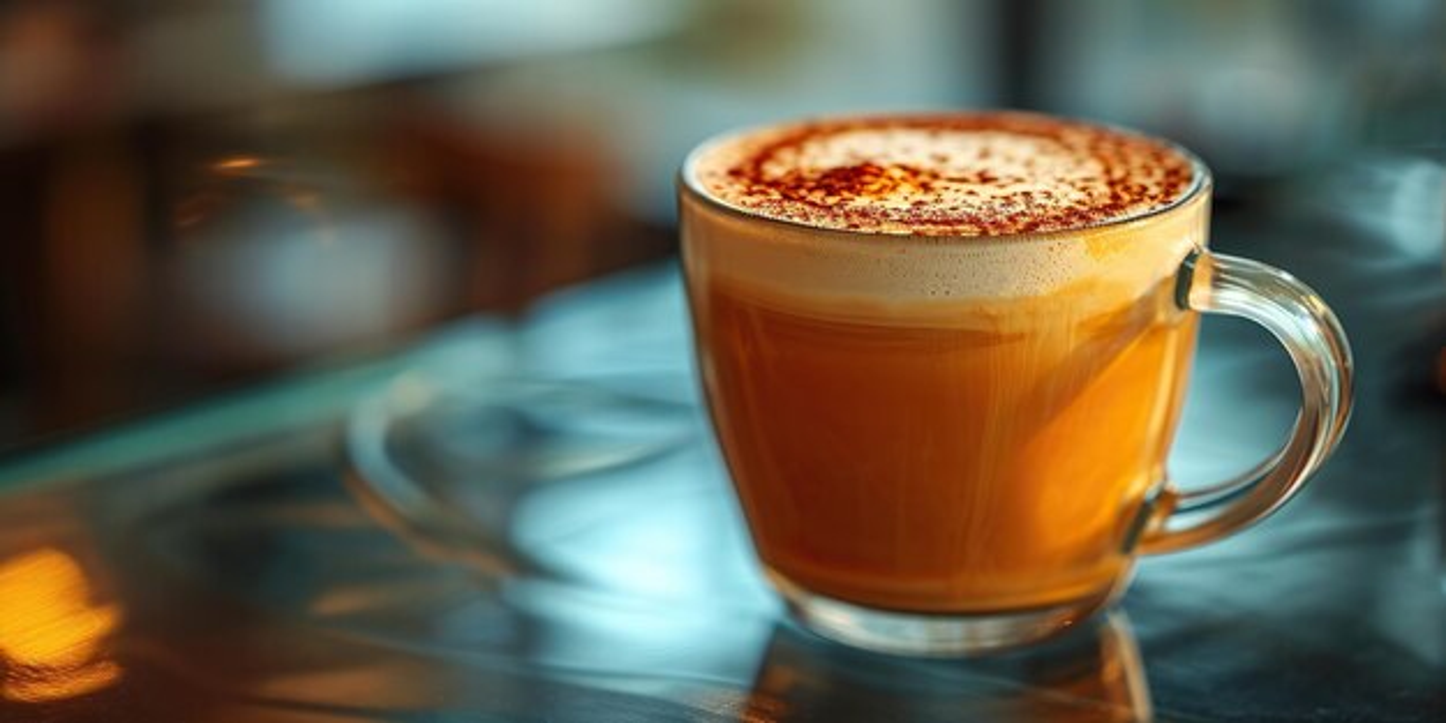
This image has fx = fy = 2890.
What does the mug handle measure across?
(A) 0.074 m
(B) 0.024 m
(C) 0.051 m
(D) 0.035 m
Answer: (D) 0.035 m
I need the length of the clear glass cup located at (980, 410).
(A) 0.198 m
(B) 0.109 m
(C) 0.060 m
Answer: (B) 0.109 m
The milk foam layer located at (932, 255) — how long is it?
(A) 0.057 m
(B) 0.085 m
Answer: (B) 0.085 m
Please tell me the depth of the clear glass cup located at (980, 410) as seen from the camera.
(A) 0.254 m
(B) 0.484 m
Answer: (B) 0.484 m
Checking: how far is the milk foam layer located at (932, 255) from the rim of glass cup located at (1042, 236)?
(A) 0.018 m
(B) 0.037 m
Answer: (A) 0.018 m
